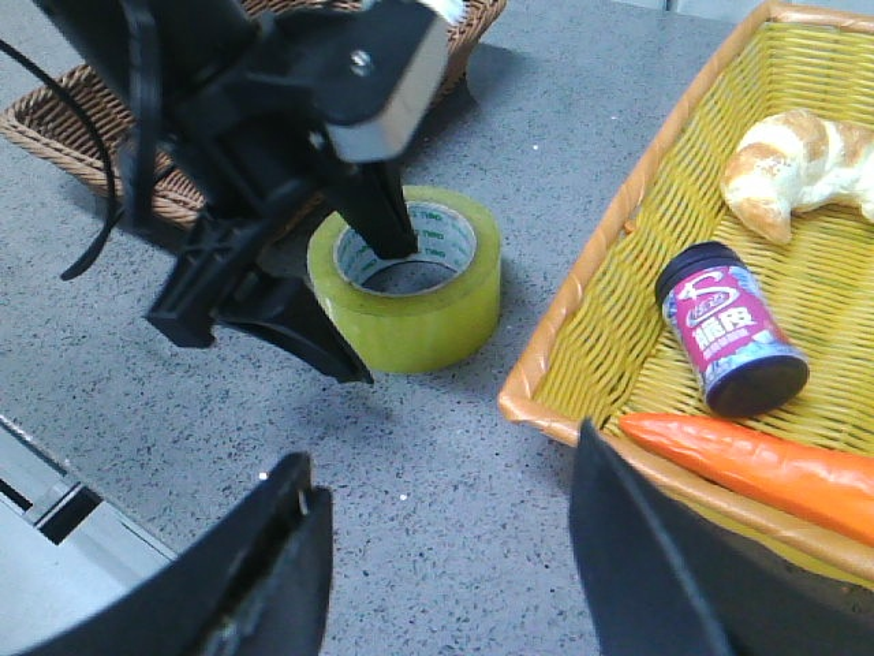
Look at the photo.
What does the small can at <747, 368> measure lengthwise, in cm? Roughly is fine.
~9 centimetres
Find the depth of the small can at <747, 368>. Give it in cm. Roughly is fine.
~30 centimetres
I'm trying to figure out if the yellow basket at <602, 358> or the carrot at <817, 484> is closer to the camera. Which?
the carrot
